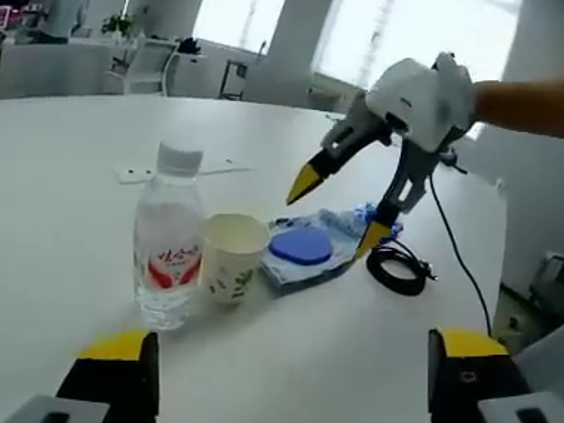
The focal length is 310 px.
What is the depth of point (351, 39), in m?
2.690
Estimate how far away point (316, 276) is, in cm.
41.0
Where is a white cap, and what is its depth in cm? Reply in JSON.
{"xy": [174, 162], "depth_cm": 20.0}
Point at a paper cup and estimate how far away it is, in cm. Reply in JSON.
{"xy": [233, 238], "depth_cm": 33.3}
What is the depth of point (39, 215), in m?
0.314
